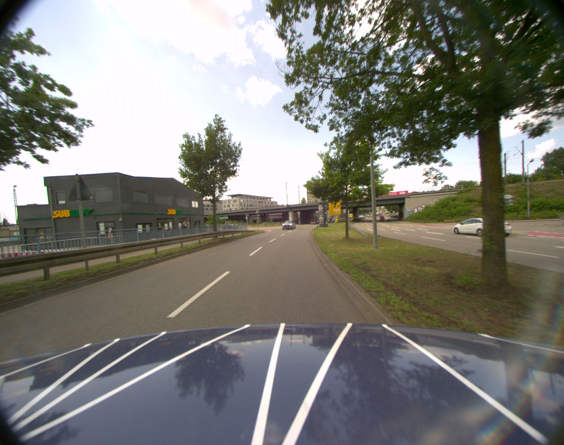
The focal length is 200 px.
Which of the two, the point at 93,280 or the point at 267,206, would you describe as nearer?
the point at 93,280

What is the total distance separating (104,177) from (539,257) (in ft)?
101

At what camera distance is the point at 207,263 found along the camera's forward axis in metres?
8.16

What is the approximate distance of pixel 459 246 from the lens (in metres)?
12.1

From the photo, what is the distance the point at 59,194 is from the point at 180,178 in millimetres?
14432

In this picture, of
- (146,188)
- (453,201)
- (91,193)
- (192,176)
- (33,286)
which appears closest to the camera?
(33,286)

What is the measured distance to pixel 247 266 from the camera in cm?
750

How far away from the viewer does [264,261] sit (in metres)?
8.41

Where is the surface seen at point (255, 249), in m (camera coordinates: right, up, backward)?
(-1.68, -1.51, -12.09)

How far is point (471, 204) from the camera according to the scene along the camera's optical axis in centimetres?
3844

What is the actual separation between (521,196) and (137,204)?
60386 millimetres

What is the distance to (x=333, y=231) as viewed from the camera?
2560 centimetres

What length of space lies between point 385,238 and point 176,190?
27.5 m

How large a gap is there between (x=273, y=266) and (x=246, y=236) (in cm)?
1279

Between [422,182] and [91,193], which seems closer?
[422,182]

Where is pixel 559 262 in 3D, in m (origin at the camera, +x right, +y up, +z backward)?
(10.45, -1.44, -7.50)

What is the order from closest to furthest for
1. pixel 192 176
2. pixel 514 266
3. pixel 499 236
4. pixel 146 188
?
pixel 499 236, pixel 514 266, pixel 192 176, pixel 146 188

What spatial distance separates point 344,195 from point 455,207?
38.6m

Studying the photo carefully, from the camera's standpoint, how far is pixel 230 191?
56.7 ft

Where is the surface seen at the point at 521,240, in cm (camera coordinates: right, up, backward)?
(1702, -115, -1412)

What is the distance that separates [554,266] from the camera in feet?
22.8

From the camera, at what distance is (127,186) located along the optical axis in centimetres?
2003

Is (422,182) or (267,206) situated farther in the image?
(267,206)
